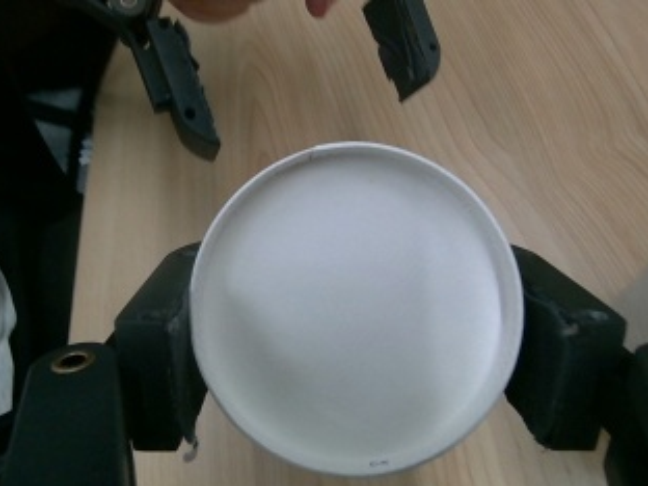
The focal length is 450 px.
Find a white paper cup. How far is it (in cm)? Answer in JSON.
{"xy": [356, 289], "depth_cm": 7.8}
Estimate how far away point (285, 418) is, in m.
0.076
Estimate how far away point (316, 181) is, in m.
0.079
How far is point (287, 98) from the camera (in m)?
0.297
